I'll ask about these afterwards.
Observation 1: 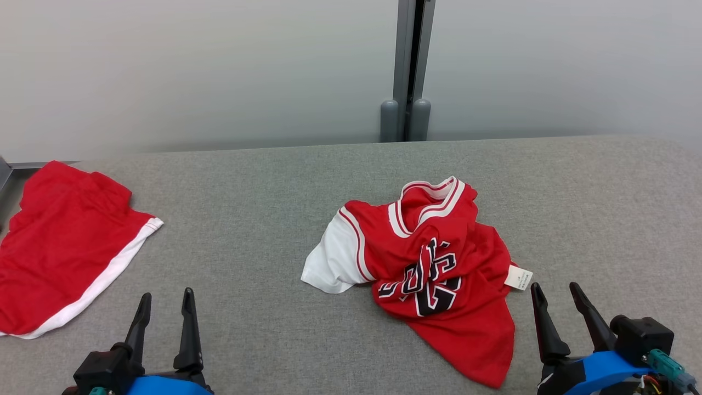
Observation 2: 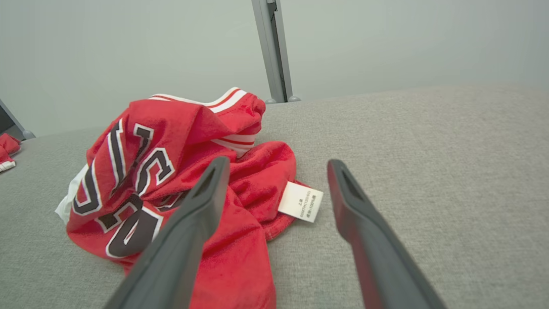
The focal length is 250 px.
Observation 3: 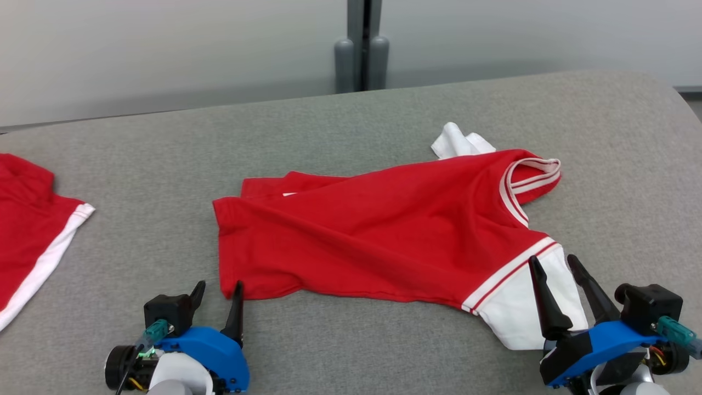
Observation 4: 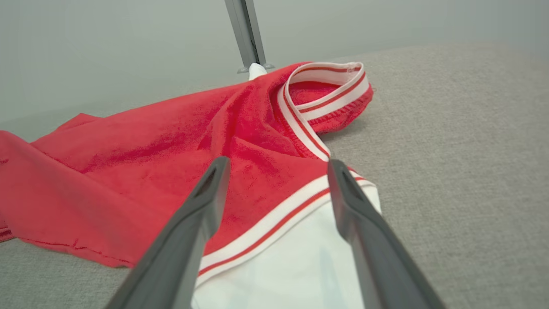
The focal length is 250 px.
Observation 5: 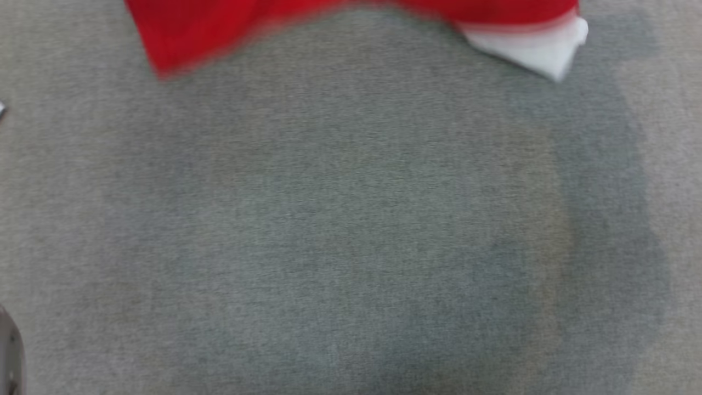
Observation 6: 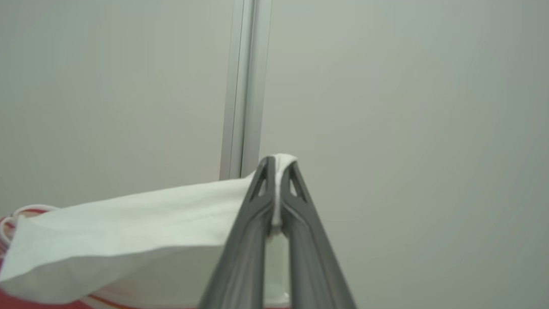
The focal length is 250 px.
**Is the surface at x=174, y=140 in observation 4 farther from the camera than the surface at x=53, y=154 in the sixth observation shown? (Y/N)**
N

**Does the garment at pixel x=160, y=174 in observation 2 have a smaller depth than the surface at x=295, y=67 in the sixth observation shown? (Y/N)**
Y

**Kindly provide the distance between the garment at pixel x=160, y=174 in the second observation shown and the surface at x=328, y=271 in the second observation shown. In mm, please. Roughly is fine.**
about 138 millimetres

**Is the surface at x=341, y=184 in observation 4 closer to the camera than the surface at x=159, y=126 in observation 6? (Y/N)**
Y

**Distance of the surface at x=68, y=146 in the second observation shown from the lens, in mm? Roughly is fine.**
about 432 millimetres

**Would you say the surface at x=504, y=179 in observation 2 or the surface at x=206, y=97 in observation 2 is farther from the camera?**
the surface at x=206, y=97 in observation 2

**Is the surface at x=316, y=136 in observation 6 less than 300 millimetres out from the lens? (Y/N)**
N

